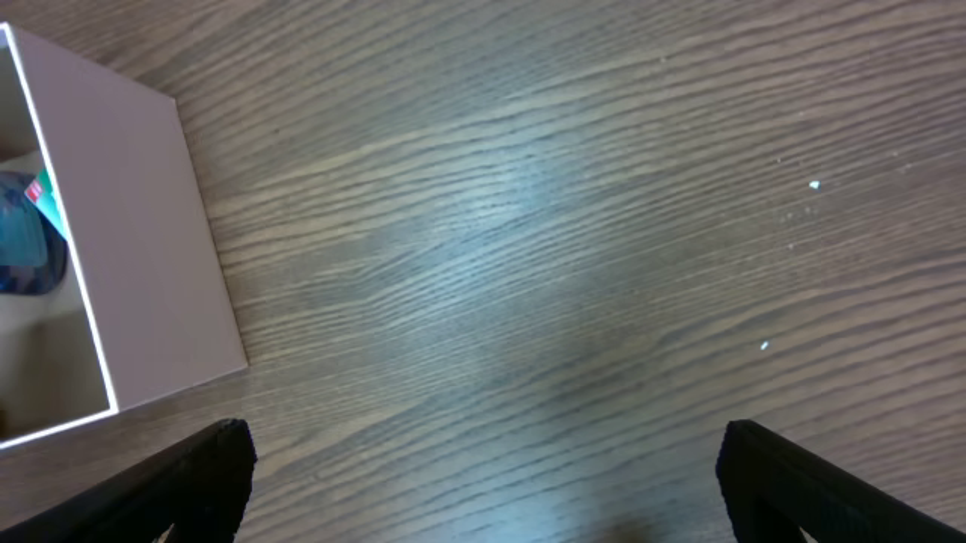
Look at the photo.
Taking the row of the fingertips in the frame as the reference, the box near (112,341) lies above it.
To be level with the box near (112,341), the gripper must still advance 11 cm.
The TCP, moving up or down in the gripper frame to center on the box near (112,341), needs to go 5 cm down.
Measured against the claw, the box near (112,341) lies left.
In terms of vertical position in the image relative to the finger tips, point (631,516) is further down.
